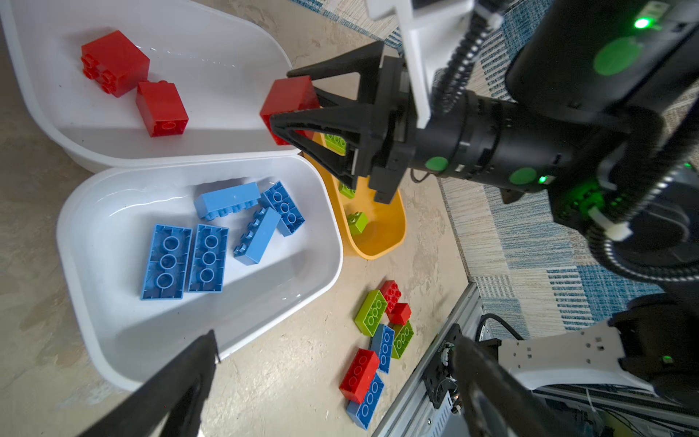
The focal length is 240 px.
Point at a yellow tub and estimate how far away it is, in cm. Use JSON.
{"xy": [382, 237], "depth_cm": 45.5}
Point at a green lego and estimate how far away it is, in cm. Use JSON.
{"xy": [367, 319], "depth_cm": 39.6}
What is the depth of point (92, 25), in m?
0.228
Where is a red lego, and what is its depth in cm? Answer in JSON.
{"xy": [115, 64], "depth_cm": 22.3}
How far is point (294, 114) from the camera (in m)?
0.168
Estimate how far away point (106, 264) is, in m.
0.214
